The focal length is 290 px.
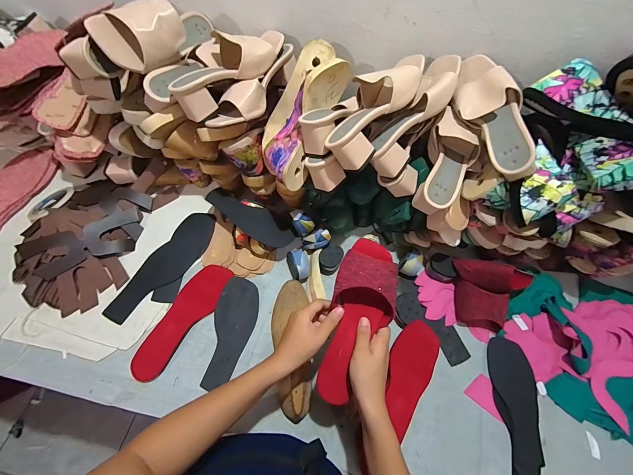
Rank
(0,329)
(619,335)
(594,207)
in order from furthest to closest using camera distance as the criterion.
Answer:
1. (619,335)
2. (0,329)
3. (594,207)

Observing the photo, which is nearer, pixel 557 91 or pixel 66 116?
pixel 557 91

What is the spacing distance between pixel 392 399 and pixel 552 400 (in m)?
0.326

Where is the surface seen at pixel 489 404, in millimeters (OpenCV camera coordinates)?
(326, 314, 543)

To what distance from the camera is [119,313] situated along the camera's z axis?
1.849ft

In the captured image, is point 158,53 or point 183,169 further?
point 183,169

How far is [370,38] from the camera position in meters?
0.536

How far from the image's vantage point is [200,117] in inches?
19.47

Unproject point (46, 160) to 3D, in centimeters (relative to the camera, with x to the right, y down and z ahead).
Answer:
(-65.0, -18.5, 69.5)

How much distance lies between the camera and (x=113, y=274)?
1.942 feet

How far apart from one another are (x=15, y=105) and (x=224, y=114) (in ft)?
1.514

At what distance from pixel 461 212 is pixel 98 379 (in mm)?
717

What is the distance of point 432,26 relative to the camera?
492 mm

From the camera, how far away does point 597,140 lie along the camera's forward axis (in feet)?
1.570

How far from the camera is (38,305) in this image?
55.8 cm

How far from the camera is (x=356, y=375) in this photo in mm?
379

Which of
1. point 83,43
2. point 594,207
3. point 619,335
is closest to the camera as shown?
point 83,43

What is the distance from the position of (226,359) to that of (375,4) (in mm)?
682

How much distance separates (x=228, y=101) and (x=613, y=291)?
90.4 centimetres

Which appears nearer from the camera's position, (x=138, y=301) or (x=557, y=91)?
(x=557, y=91)

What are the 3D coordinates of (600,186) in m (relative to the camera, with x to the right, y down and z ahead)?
(0.431, -0.078, 0.439)

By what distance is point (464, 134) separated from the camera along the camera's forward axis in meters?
0.493

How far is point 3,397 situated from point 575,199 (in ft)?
6.268
